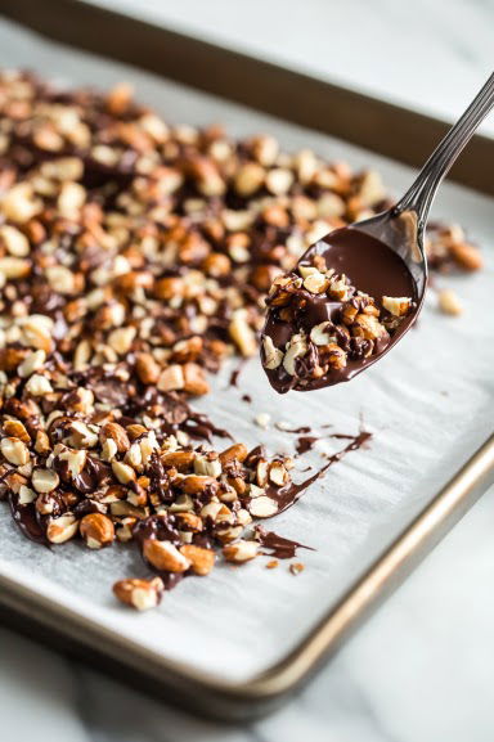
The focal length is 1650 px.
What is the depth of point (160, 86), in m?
0.776
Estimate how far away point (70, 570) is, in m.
0.545
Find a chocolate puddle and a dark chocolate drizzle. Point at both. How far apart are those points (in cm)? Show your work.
Chocolate puddle: at (278, 544), depth ≈ 55.6 cm
Dark chocolate drizzle: at (299, 489), depth ≈ 57.6 cm
Gap in the image plane ≈ 1.9 cm
Depth gap = 57.6 − 55.6 = 2.0 cm
Total distance = √(gap in the image plane² + depth gap²) = √(1.9² + 2.0²) = 2.8 cm
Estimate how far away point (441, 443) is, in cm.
59.9
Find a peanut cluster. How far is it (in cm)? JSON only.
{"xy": [328, 334], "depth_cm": 56.1}
